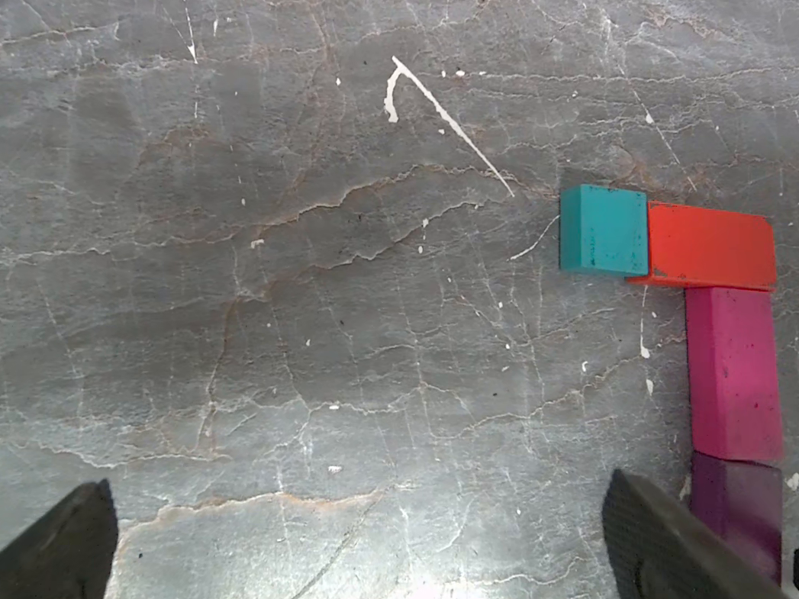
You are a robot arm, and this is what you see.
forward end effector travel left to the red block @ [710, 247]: 11.6 cm.
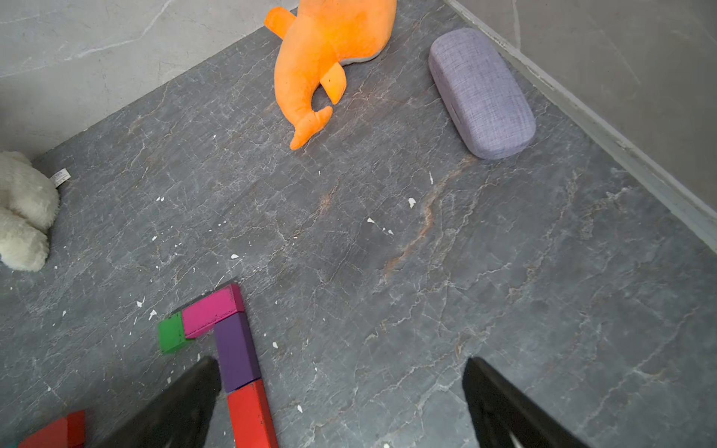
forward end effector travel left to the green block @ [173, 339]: 11.6 cm.
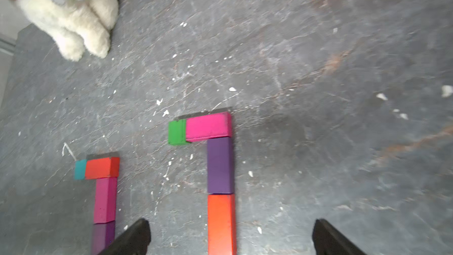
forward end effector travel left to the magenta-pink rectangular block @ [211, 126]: 12.8 cm.
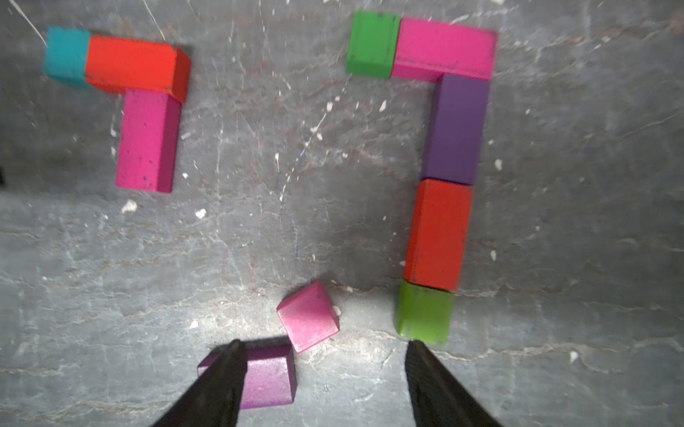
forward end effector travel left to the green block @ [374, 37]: 11.2 cm.
